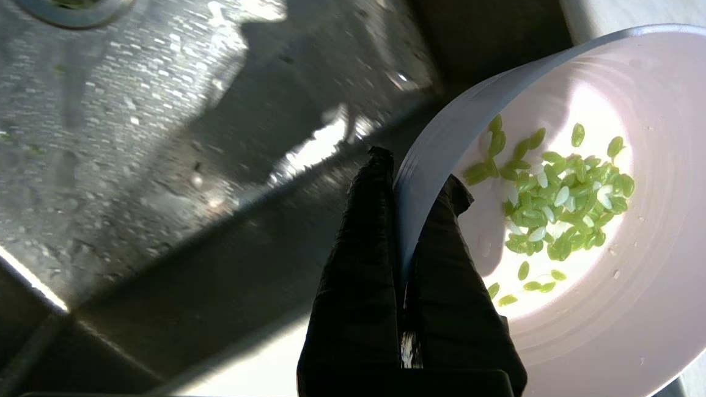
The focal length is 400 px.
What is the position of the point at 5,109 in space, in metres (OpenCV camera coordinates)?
(-0.318, -0.082, 0.363)

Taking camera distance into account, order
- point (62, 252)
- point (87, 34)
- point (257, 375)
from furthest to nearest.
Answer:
point (62, 252) > point (87, 34) > point (257, 375)

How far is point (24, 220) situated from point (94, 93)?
0.157 m

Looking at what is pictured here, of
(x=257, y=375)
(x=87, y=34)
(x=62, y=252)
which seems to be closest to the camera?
(x=257, y=375)

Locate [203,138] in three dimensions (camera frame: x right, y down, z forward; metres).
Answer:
(-0.147, -0.059, 0.392)

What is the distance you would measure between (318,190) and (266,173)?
56mm

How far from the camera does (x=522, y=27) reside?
0.225 metres

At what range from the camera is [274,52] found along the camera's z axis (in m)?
0.368

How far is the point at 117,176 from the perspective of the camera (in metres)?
0.397

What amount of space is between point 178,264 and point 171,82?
7.36 inches

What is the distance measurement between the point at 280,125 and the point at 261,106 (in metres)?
0.025

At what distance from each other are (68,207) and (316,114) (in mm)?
269

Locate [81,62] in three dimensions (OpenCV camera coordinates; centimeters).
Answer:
(-24.3, -12.2, 35.5)

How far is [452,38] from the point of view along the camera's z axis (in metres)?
0.312

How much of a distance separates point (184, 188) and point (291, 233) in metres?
0.122

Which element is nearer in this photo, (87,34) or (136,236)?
(87,34)

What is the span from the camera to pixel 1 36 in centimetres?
34.1

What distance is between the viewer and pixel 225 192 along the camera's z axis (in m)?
0.414

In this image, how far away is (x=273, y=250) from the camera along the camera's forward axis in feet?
1.274

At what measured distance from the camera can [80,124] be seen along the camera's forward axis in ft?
1.231

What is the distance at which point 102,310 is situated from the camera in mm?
428

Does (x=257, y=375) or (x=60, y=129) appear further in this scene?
(x=60, y=129)

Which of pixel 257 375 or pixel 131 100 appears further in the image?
pixel 131 100
